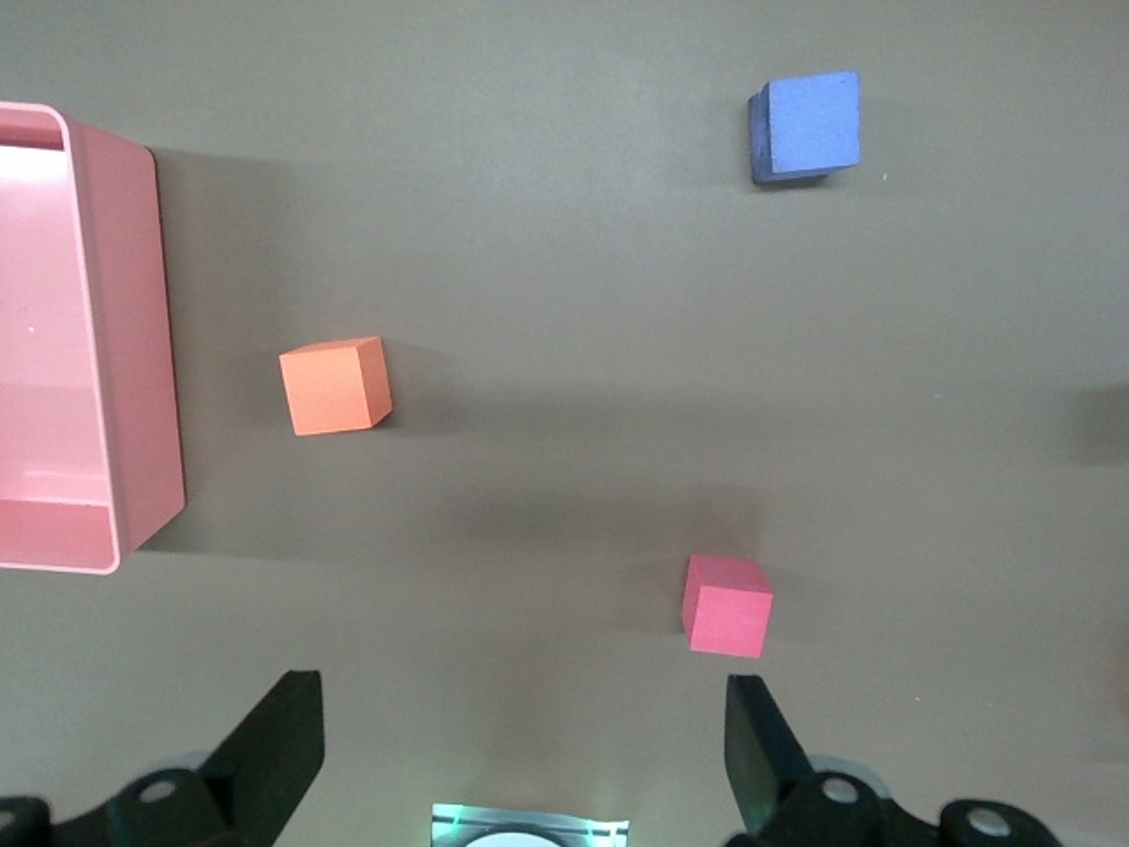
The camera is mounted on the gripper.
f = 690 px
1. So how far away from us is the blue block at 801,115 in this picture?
Approximately 0.448 m
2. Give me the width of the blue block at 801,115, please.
Approximately 0.074 m
